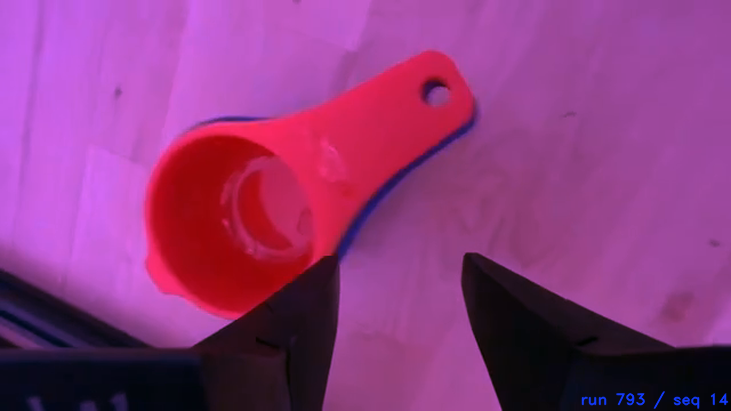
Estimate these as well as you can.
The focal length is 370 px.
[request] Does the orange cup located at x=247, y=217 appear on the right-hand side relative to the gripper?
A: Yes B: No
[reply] B
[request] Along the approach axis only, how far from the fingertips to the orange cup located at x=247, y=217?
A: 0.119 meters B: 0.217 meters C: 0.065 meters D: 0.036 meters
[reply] C
